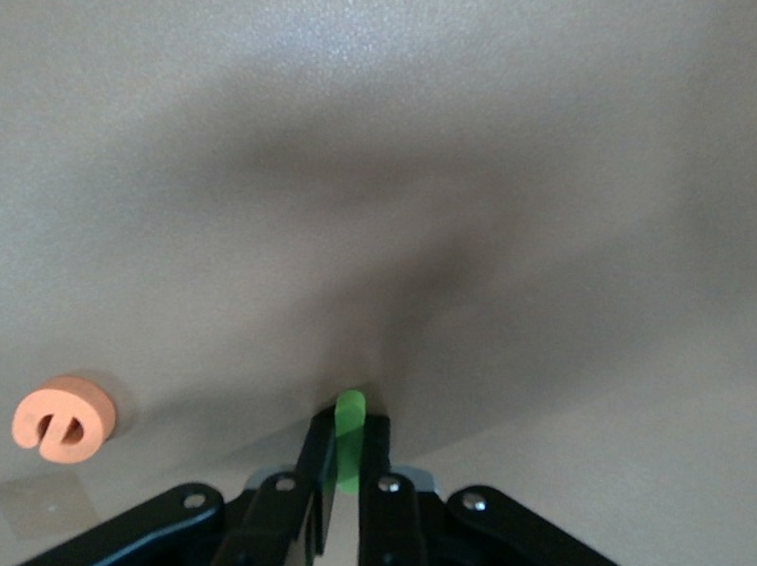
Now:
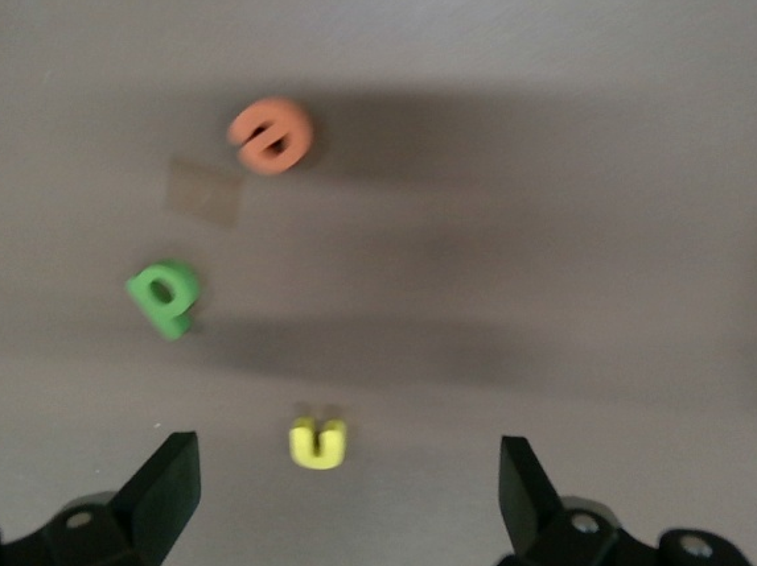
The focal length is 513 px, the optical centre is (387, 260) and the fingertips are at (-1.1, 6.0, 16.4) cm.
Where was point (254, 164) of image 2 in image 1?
[65, 455]
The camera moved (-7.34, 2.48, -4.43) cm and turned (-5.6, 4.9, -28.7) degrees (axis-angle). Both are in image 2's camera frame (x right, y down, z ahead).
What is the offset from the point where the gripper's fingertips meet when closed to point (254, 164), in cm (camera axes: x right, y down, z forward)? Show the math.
Same point in image 1: (65, 455)
Lens distortion: small
With the camera's turn undone = (65, 455) rotated by (5.6, -4.9, 28.7) degrees = (-38, 217)
Shift in x = -38 - 254 = -292 px
Pixels from centre = -38 - 387 = -425 px
Depth = (focal length * move right - pixels from centre * move ahead) / shift = (513 * (-7.34) - (-425) * (-4.43)) / (-292) = (-3765.42 - 1882.75) / (-292) = -5648.17 / (-292) = 19.3 cm
Right of the camera = (x - centre x) * depth / focal length = (254 - 387) * 19.3 / 513 = -5.0 cm
Down from the camera = (y - centre y) * depth / focal length = (164 - 260) * 19.3 / 513 = -3.6 cm
Offset = (right, down, depth) - fingertips = (-5.0, -3.6, 19.3) - (-1.1, 6.0, 16.4) = (-3.9, -9.6, 2.9) cm
Between the fingers? no
